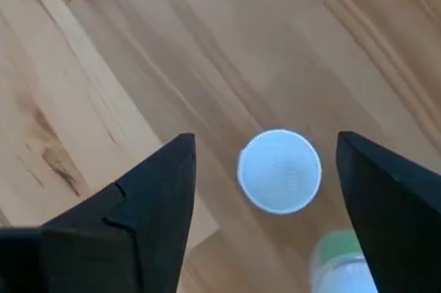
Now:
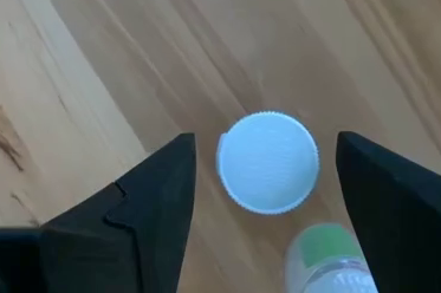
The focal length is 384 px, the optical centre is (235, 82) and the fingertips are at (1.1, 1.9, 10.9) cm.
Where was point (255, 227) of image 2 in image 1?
[273, 227]
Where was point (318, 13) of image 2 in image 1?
[323, 44]
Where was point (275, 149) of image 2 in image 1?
[284, 160]
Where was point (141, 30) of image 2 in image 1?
[173, 70]
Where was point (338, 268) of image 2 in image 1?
[346, 259]
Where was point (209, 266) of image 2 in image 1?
[236, 264]
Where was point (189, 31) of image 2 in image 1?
[214, 68]
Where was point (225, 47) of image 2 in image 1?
[245, 81]
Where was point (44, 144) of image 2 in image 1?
[96, 172]
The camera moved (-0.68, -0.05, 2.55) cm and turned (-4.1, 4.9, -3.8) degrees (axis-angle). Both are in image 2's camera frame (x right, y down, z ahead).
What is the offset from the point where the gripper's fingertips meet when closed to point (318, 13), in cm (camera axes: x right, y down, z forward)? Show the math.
Match in image 1: (323, 44)
Lens distortion: small
With the camera's turn undone = (323, 44) rotated by (4.1, -4.9, 3.8) degrees = (293, 22)
Shift in x = 293 - 318 = -25 px
Pixels from centre = 293 - 235 = 58 px
Depth = (focal length * move right - pixels from centre * move ahead) / shift = (384 * (-0.68) - 58 * 2.55) / (-25) = (-261.12 - 147.9) / (-25) = -409.02 / (-25) = 16.4 cm
Right of the camera = (x - centre x) * depth / focal length = (318 - 235) * 16.4 / 384 = 3.5 cm
Down from the camera = (y - centre y) * depth / focal length = (13 - 82) * 16.4 / 384 = -2.9 cm
Offset = (right, down, depth) - fingertips = (3.5, -2.9, 16.4) - (1.1, 1.9, 10.9) = (2.4, -4.8, 5.5) cm
Between the fingers? no
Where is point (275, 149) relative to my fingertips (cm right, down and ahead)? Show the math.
Match in image 1: (284, 160)
Lens distortion: small
With the camera's turn undone = (284, 160) rotated by (4.1, -4.9, 3.8) degrees = (246, 133)
Shift in x = 246 - 275 = -29 px
Pixels from centre = 246 - 235 = 11 px
Depth = (focal length * move right - pixels from centre * move ahead) / shift = (384 * (-0.68) - 11 * 2.55) / (-29) = (-261.12 - 28.05) / (-29) = -289.17 / (-29) = 10.0 cm
Right of the camera = (x - centre x) * depth / focal length = (275 - 235) * 10.0 / 384 = 1.0 cm
Down from the camera = (y - centre y) * depth / focal length = (149 - 82) * 10.0 / 384 = 1.7 cm
Offset = (right, down, depth) - fingertips = (1.0, 1.7, 10.0) - (1.1, 1.9, 10.9) = (-0.1, -0.2, -0.9) cm
Between the fingers? yes
